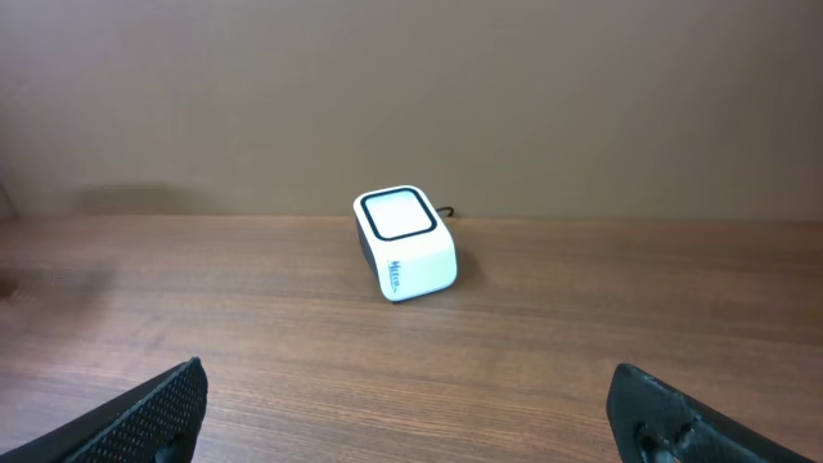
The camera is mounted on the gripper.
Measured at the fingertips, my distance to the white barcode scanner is 350 millimeters.
